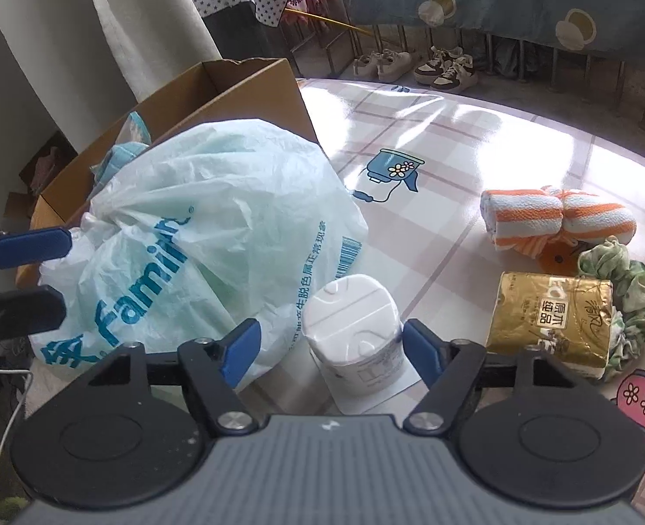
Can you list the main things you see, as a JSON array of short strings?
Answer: ["cardboard box", "white plastic bag with blue print", "white round container", "gold packet", "rolled orange and white striped towel", "green scrunched fabric", "checked tablecloth", "shoes"]
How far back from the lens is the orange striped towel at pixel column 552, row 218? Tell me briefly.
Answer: 179 mm from the camera.
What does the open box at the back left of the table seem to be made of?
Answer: Brown cardboard
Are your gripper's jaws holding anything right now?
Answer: No, they're empty.
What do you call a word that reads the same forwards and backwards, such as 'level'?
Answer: It's called a palindrome.
